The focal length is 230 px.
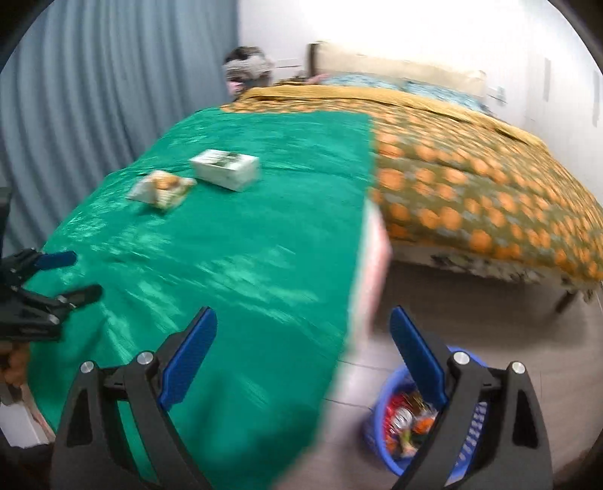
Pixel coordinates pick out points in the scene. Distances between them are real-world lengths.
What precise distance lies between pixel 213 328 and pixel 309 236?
0.148 meters

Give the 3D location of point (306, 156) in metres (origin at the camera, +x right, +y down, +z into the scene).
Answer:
(0.009, -0.167, 0.400)

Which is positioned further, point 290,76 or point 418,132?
point 290,76

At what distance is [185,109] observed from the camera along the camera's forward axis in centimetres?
139.5

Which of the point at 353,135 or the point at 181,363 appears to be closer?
the point at 181,363

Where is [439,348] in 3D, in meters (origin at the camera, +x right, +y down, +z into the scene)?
(0.053, 0.038, 0.072)

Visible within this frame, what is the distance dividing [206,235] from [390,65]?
2.230 meters

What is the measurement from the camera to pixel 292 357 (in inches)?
5.65

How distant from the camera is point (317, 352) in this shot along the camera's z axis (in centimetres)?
14.4

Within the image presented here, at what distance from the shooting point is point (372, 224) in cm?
25.8

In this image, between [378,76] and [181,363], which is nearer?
[181,363]

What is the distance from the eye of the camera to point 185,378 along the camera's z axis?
0.073m

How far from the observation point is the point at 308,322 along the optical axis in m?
0.162

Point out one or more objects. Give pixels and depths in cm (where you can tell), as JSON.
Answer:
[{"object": "blue basket", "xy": [381, 445]}, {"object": "orange-patterned quilt", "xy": [471, 181], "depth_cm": 39.3}, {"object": "grey curtain", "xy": [94, 94]}]

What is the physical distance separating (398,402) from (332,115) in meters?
0.786

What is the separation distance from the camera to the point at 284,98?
97.1 cm

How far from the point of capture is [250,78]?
179.1cm

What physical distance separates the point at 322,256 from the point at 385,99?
107.8cm
